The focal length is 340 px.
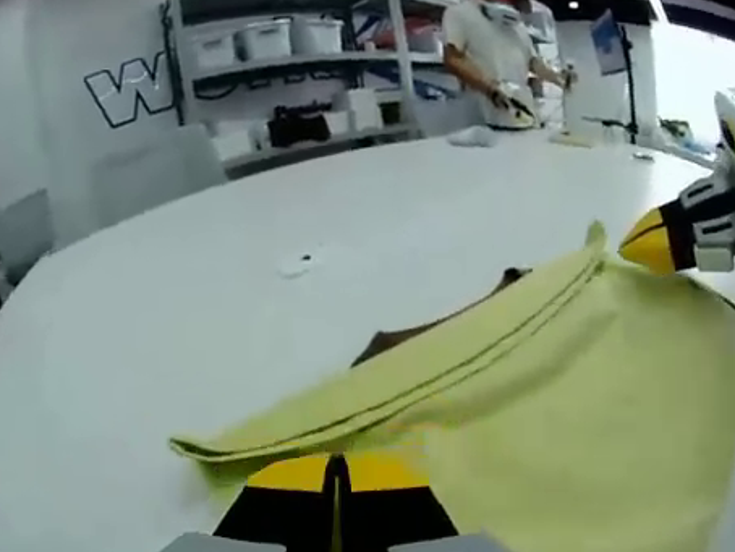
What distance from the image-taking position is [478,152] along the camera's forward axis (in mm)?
797

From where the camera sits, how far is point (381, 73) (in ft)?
8.90

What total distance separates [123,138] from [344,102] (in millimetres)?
1534

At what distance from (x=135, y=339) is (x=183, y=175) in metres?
0.96

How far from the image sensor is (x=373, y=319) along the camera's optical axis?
22.6 centimetres

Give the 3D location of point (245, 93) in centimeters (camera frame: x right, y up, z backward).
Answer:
(-85.2, 136.0, -215.3)

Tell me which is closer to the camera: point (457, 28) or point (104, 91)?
point (457, 28)

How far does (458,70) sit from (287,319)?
1.46 meters

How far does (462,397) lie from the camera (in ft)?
0.48

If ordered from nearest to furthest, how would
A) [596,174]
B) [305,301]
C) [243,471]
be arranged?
[243,471]
[305,301]
[596,174]

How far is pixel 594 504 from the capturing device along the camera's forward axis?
9.3 centimetres

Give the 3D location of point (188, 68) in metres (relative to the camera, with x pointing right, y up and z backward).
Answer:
(-0.885, 1.106, -1.374)

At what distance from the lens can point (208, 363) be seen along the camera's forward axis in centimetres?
19.9

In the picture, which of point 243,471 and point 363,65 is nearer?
point 243,471

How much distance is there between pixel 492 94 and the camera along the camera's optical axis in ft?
4.00

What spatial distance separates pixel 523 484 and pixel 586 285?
0.547ft

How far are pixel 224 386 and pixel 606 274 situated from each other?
0.29 meters

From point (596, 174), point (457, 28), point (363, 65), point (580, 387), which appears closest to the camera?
point (580, 387)

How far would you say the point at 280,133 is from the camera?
6.114 feet

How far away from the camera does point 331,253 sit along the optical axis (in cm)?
32.5

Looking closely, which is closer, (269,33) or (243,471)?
(243,471)

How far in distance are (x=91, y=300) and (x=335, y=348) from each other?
31.5 cm

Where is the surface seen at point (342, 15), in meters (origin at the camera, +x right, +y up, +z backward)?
(-0.146, 2.263, -2.346)
